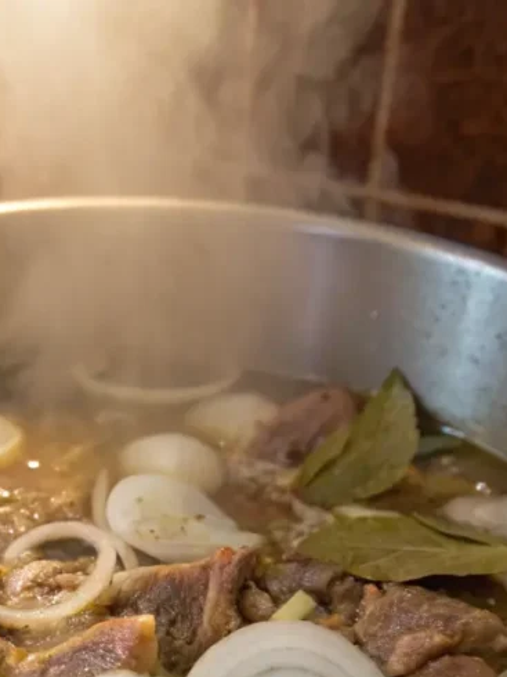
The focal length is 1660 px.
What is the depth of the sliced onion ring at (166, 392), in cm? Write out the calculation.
Endpoints: (74, 378), (232, 385)
Physical span ≈ 5.5 cm
Span in the image = √((232 − 74)² + (385 − 378)²) = 158 px
Depth = focal length × physical span ÷ span in the image = 1660 × 5.5 ÷ 158 = 57.8 cm
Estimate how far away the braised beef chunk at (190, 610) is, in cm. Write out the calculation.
Endpoints: (112, 610), (238, 610)
Physical span ≈ 3.4 cm
Span in the image = 238 − 112 = 126 px
Depth = focal length × physical span ÷ span in the image = 1660 × 3.4 ÷ 126 = 44.8 cm
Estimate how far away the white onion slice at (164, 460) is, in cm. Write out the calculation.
Endpoints: (120, 451), (225, 473)
Physical span ≈ 3.4 cm
Span in the image = √((225 − 120)² + (473 − 451)²) = 107 px
Depth = focal length × physical span ÷ span in the image = 1660 × 3.4 ÷ 107 = 52.7 cm
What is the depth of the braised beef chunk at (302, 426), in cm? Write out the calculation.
Endpoints: (261, 460), (344, 388)
Physical span ≈ 3.5 cm
Span in the image = √((344 − 261)² + (460 − 388)²) = 110 px
Depth = focal length × physical span ÷ span in the image = 1660 × 3.5 ÷ 110 = 52.8 cm
